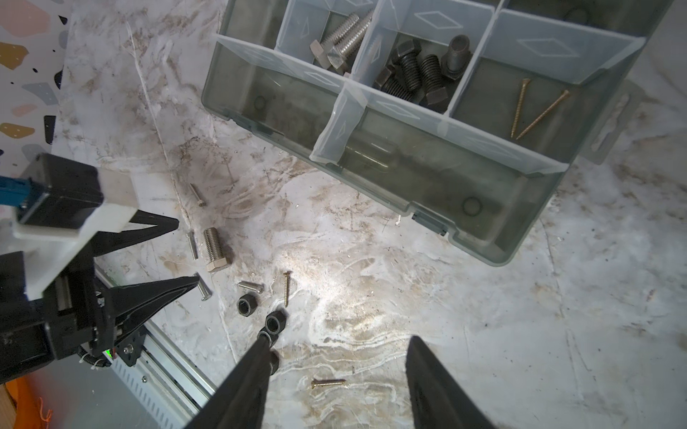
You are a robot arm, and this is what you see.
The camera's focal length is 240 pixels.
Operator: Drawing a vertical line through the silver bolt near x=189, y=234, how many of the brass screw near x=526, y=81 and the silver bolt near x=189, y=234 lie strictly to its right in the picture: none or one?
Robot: one
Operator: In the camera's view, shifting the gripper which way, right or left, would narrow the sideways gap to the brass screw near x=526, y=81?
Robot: right
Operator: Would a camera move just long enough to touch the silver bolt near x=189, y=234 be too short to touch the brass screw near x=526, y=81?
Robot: no
